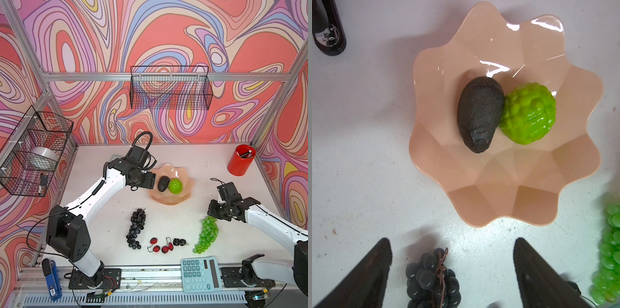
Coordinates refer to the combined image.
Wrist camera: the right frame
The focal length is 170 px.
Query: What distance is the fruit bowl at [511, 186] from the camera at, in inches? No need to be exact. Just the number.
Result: 10
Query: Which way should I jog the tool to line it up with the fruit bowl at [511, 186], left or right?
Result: right
